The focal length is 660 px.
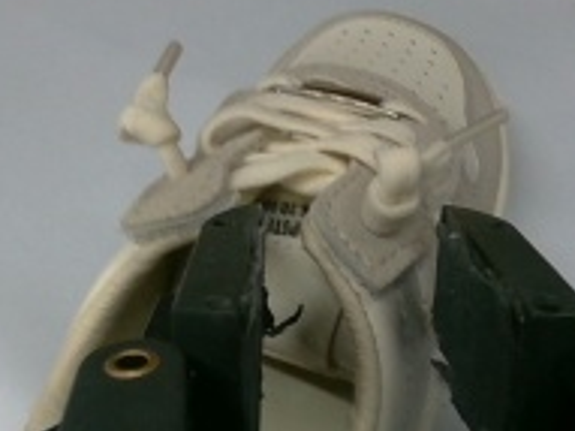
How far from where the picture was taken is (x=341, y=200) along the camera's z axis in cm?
11.5

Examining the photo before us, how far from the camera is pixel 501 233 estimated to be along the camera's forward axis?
9.0 centimetres

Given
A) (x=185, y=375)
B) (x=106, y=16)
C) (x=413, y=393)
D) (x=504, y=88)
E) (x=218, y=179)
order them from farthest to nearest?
(x=106, y=16), (x=504, y=88), (x=218, y=179), (x=413, y=393), (x=185, y=375)

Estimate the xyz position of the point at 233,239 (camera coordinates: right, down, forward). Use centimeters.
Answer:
(-0.7, 0.3, 9.0)

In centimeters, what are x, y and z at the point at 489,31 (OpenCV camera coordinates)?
(6.8, -6.2, 21.9)

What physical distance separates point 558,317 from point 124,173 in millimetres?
157

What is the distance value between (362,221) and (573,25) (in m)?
0.147

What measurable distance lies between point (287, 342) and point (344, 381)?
0.013 metres

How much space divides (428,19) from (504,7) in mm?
26

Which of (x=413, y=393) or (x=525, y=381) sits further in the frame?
(x=413, y=393)

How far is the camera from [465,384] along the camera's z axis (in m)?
0.085

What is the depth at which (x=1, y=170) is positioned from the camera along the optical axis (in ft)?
0.693

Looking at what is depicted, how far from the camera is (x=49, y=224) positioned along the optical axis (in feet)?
0.641

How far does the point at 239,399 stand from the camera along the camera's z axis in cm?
7.4

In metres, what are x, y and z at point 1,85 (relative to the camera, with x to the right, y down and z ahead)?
(-0.103, -0.047, 0.236)

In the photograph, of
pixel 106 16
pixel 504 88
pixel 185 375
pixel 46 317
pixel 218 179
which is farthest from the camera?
pixel 106 16

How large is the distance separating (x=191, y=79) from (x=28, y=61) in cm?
6.6

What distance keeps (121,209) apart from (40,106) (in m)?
0.059

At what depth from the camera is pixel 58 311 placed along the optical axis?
17.7cm

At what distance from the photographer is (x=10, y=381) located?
16.7cm

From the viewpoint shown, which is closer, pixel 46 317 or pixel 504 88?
pixel 46 317

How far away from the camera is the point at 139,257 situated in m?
0.119

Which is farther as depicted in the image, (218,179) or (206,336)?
(218,179)
